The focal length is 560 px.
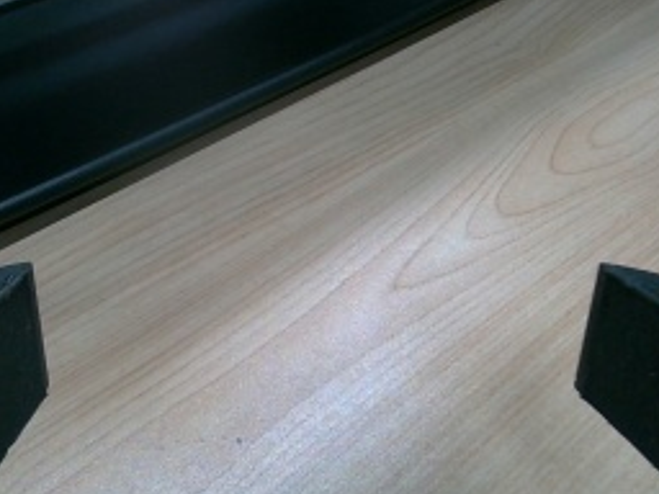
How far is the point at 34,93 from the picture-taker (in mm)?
301

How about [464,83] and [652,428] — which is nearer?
[652,428]

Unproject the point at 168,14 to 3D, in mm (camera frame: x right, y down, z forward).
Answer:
(-111, -161, 376)

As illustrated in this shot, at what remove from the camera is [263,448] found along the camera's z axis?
0.166 m

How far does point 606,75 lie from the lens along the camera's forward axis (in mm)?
328

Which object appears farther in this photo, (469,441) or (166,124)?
(166,124)

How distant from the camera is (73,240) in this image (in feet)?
0.767

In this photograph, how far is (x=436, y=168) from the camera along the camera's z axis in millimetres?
268

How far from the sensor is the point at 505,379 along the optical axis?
0.608 feet

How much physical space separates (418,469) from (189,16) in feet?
1.071

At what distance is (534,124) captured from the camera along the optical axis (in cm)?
29.4

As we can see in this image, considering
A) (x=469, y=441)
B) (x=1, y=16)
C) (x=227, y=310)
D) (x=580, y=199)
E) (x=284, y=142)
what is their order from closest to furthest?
(x=469, y=441), (x=227, y=310), (x=580, y=199), (x=284, y=142), (x=1, y=16)

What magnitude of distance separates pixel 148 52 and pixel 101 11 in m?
0.091

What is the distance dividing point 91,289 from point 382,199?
0.424 ft

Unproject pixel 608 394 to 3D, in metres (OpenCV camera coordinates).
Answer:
(0.044, 0.023, 0.094)

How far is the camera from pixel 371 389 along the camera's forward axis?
182mm

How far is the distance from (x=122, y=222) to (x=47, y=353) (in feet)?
0.239

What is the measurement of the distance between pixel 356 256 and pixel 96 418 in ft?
0.373

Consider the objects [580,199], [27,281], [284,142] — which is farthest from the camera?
[284,142]

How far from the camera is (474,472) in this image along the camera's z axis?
16.3cm

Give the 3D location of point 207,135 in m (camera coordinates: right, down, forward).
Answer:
(-0.065, -0.060, 0.293)

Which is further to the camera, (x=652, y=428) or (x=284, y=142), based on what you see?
(x=284, y=142)

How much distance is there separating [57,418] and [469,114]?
0.241 m
